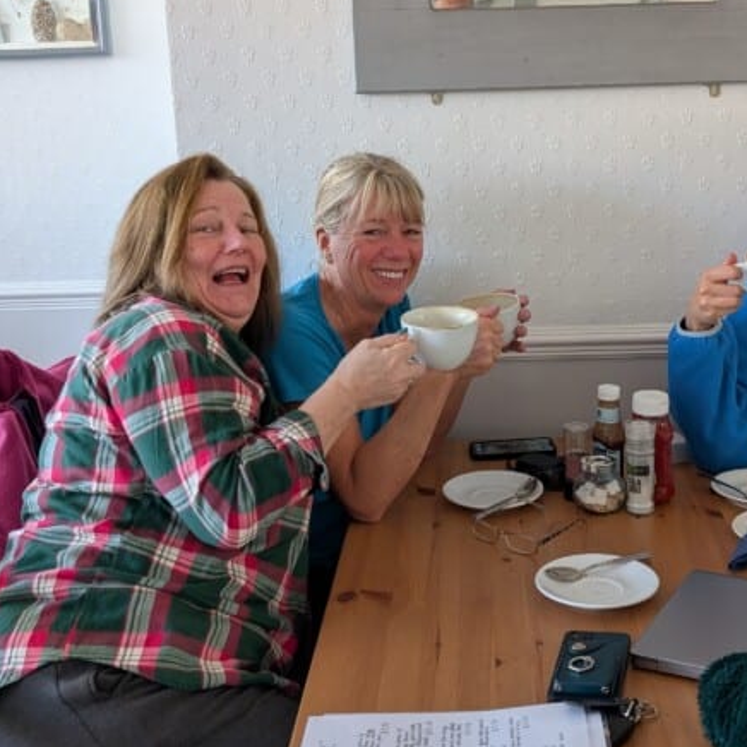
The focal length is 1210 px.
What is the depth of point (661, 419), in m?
1.881
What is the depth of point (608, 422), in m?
1.921
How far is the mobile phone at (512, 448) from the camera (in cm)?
214.9
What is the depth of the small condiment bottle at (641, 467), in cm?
186.1
